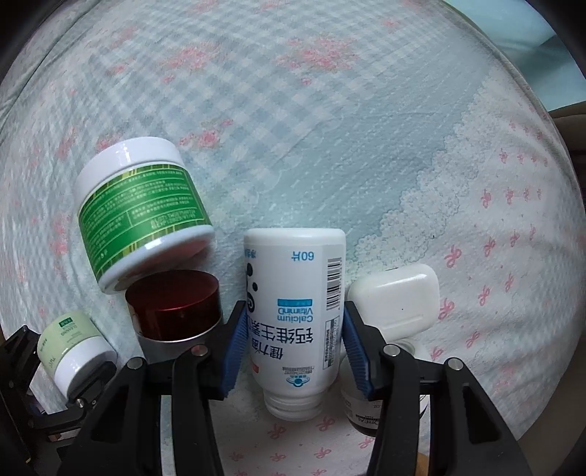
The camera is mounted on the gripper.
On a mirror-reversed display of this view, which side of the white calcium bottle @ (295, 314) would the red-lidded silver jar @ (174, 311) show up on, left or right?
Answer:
right
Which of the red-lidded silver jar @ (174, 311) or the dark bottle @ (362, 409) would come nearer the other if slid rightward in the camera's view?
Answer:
the red-lidded silver jar
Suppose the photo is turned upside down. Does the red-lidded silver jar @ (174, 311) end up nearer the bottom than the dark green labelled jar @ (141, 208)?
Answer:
no
